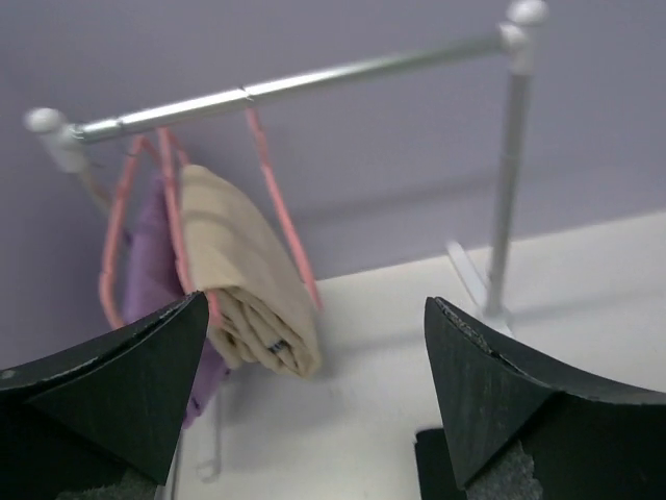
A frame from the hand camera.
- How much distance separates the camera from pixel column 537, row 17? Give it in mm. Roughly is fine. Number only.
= 364
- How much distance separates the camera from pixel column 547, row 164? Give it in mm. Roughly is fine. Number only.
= 730
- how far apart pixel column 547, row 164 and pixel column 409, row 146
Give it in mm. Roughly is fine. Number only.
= 270
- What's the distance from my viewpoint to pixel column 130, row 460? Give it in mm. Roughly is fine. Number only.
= 93
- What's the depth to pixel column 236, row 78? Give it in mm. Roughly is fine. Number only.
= 556
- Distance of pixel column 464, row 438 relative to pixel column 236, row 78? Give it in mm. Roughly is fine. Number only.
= 560
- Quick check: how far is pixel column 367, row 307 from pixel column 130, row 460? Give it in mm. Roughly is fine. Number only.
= 724
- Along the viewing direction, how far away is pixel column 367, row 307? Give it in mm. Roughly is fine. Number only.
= 805
